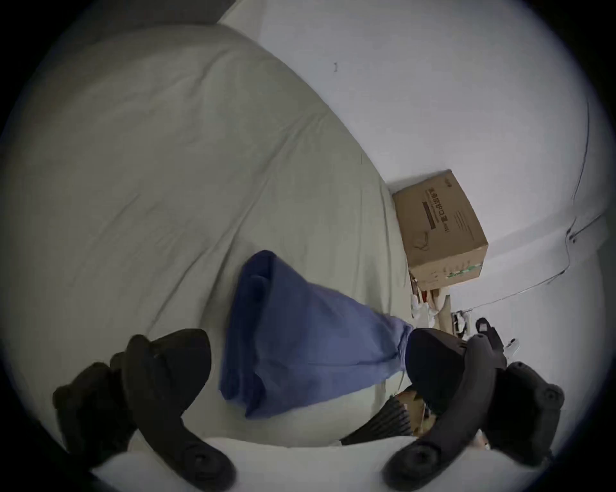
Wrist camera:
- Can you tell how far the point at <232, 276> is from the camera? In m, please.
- ~0.169 m
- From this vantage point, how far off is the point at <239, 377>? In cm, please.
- ~13.0 cm
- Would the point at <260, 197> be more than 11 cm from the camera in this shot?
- yes
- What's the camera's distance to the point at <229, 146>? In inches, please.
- ~8.2 in
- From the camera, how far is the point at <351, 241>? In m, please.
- ~0.398 m
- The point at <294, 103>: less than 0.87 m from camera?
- yes
